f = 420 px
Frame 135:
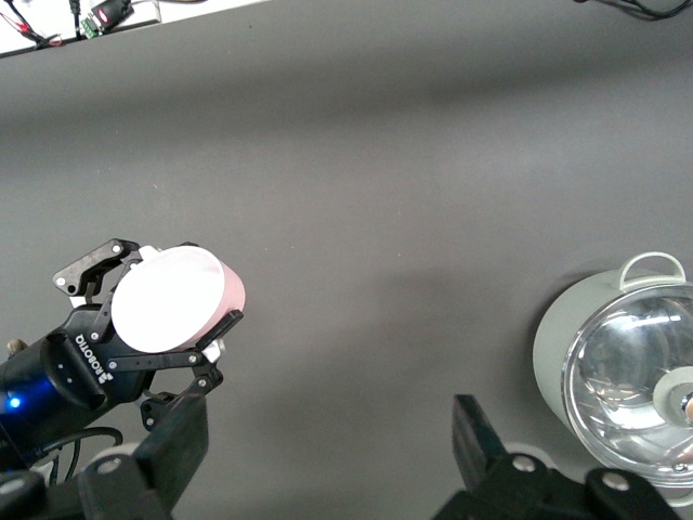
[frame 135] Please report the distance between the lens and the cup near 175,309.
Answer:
314 millimetres
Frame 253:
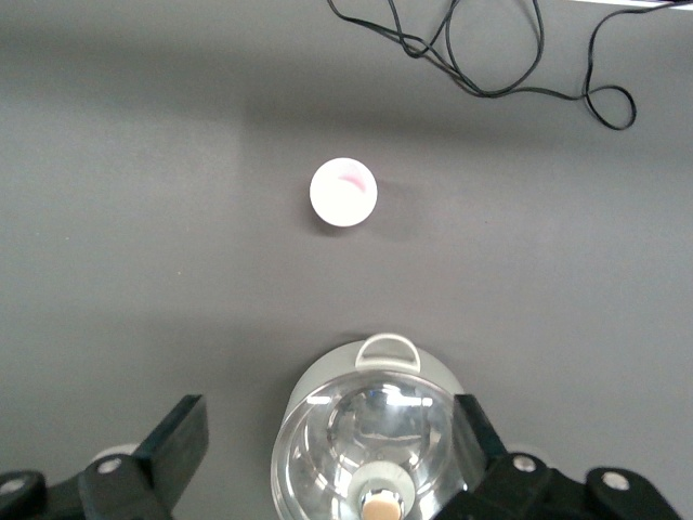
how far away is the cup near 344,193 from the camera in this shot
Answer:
544 millimetres
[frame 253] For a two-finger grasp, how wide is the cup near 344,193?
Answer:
84 millimetres
